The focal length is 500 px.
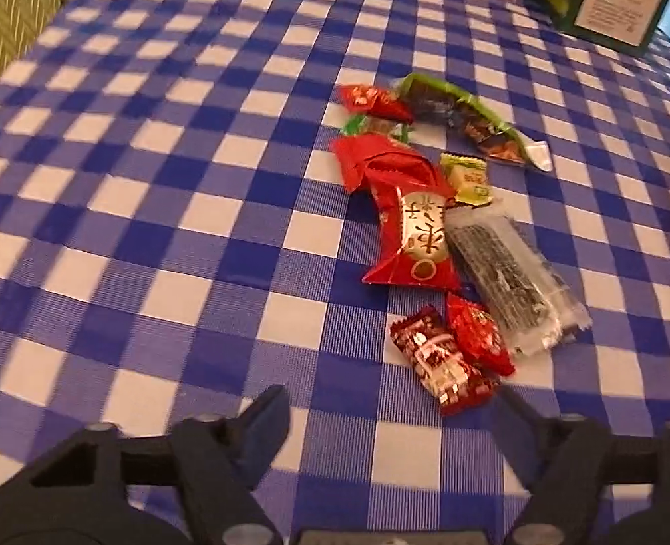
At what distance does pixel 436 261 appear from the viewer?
230 millimetres

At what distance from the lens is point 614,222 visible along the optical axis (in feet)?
0.970

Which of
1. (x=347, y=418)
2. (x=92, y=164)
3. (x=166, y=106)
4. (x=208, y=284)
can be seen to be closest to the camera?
(x=347, y=418)

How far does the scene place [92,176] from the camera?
26.3 centimetres

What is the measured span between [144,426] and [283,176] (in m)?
0.159

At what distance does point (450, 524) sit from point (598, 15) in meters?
0.562

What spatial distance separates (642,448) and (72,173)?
300 millimetres

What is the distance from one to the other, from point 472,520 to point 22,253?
0.816 feet

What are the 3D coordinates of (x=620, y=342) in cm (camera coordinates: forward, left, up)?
(23.4, -15.3, -3.8)

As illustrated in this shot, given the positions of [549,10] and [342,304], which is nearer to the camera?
[342,304]

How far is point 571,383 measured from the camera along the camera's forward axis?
0.216 metres

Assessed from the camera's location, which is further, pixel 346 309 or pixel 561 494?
pixel 346 309

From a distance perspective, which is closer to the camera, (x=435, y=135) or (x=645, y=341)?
(x=645, y=341)

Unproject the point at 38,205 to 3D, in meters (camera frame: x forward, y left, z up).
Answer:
(0.246, 0.171, 0.038)

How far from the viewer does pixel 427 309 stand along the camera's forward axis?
0.226 m

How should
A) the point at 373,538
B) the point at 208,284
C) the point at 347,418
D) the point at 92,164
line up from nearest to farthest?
the point at 373,538 < the point at 347,418 < the point at 208,284 < the point at 92,164

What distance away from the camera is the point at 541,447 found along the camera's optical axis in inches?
3.64

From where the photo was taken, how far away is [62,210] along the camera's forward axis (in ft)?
0.808

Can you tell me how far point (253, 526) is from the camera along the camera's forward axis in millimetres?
63

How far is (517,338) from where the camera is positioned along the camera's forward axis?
21.6cm

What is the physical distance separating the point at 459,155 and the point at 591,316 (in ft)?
0.449

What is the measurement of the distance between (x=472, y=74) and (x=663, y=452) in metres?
0.377

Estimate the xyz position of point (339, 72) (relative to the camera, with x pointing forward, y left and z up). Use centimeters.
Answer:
(36.0, -0.1, 15.2)
